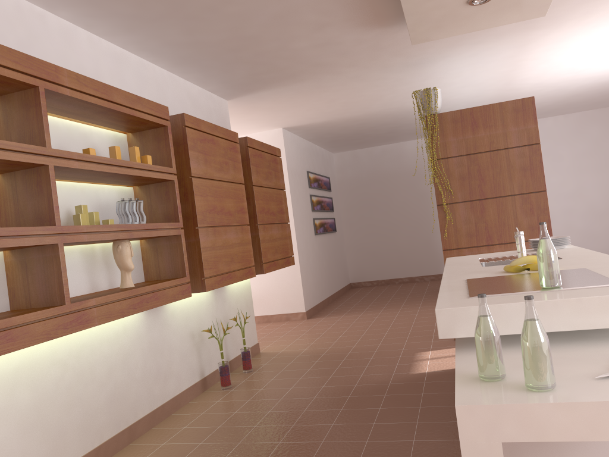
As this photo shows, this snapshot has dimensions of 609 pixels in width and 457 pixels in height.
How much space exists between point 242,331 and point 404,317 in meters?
2.32

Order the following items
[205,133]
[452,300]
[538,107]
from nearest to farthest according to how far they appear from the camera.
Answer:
[452,300] < [205,133] < [538,107]

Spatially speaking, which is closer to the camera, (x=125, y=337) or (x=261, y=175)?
(x=125, y=337)

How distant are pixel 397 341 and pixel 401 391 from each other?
1.48 m

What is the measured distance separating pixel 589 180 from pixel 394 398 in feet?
22.6

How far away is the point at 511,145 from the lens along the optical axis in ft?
14.7

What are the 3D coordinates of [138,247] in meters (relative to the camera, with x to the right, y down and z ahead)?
(-1.05, 0.12, 3.33)

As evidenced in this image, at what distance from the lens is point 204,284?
3.50m

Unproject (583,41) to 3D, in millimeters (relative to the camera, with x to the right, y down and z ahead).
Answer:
(2519, -1682, 4759)

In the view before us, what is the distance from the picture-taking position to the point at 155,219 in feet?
10.9

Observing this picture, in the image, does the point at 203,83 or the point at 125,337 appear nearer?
the point at 125,337

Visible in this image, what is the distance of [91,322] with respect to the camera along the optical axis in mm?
2396

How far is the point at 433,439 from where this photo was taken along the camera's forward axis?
2633 mm

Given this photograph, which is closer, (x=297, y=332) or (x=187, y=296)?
(x=187, y=296)

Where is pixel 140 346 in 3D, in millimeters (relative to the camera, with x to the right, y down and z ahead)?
(-1039, 748, 3343)

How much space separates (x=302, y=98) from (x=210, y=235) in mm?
2384

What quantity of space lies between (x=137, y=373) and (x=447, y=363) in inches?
87.3

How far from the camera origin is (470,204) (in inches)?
180

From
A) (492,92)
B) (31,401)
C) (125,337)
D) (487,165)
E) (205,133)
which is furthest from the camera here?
(492,92)

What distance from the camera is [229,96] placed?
16.6 feet

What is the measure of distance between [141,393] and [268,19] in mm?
2501

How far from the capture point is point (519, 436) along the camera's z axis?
1.23 metres

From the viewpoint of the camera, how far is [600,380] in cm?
131
